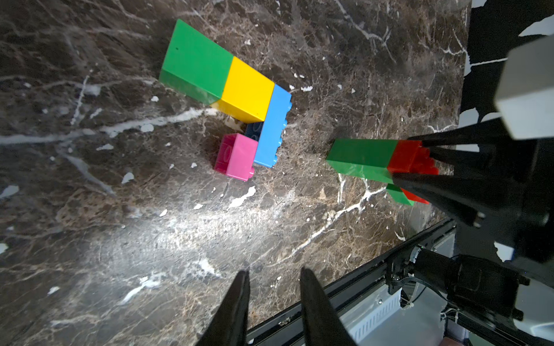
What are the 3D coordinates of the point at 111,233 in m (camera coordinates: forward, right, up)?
(0.137, -0.113, -0.043)

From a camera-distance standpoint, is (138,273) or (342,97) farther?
(342,97)

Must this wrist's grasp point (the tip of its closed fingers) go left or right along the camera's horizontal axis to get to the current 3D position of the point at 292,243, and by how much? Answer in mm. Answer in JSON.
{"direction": "right", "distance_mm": 24}

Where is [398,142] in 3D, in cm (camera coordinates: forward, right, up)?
(18.6, 12.2, 2.3)

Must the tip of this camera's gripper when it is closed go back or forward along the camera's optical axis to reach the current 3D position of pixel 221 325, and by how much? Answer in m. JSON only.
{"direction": "back", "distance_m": 0.033}

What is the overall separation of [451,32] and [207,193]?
2.021 feet

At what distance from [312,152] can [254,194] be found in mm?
89

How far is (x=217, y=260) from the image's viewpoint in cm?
18.1

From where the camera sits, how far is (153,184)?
0.485 feet

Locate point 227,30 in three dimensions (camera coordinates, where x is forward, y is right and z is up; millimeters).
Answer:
(167, -38, 111)

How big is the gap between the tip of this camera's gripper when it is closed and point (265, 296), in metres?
0.148

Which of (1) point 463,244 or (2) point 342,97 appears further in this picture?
(1) point 463,244

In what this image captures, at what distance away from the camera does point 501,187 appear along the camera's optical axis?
0.388 ft

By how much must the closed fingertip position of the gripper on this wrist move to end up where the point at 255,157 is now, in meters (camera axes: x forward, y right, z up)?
(0.063, -0.013, 0.058)

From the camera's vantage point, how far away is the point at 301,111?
0.722 feet

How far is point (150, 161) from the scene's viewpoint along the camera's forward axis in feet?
0.477

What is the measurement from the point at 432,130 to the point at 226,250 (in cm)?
48.9

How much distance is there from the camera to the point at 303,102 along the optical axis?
221mm

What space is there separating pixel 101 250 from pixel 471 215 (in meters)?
0.264

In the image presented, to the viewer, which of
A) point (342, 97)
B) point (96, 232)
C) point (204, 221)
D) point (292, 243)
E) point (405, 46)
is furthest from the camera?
point (405, 46)

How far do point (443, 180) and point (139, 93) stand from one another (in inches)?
9.17

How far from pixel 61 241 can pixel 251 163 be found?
0.131 m

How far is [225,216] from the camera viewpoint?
18.2 cm

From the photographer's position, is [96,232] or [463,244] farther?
[463,244]

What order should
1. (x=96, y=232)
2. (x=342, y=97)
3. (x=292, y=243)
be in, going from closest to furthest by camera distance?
(x=96, y=232) < (x=292, y=243) < (x=342, y=97)

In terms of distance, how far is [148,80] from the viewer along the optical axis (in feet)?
0.460

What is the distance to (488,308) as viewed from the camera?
0.288 metres
